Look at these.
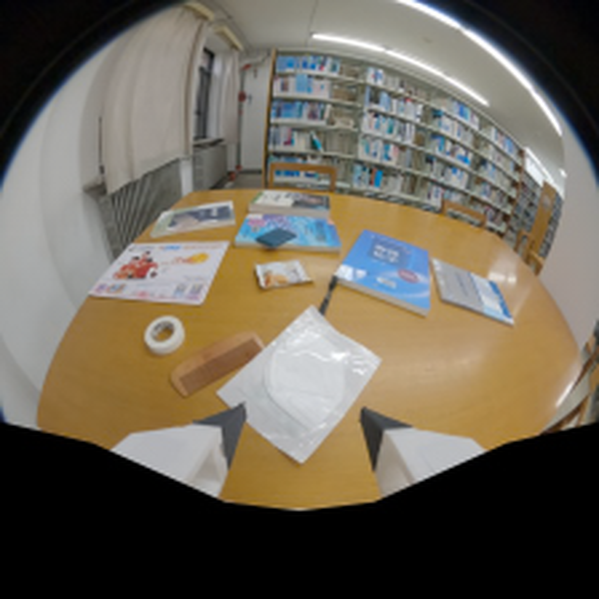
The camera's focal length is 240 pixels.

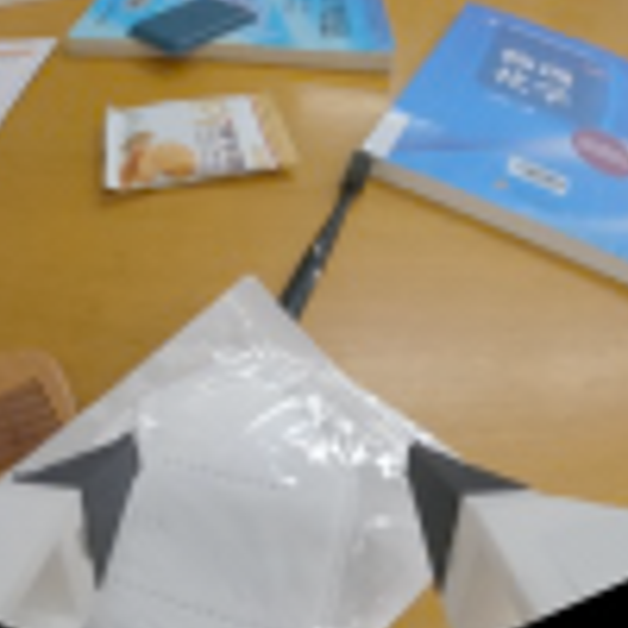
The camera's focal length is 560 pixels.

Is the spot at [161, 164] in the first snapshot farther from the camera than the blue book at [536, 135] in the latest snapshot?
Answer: Yes
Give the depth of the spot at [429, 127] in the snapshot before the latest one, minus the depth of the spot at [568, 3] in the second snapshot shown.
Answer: 1113 mm
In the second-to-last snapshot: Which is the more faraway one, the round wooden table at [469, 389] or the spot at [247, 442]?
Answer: The round wooden table at [469, 389]
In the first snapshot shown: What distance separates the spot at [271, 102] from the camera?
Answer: 1674 mm
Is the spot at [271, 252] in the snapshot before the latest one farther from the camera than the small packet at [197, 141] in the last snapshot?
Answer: Yes
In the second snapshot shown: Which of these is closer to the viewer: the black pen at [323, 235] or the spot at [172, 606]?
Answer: The spot at [172, 606]
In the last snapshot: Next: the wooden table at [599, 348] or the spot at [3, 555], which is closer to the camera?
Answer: The spot at [3, 555]
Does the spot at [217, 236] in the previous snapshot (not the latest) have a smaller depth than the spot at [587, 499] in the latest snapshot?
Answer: No
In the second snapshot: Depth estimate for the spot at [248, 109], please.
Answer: 320 mm
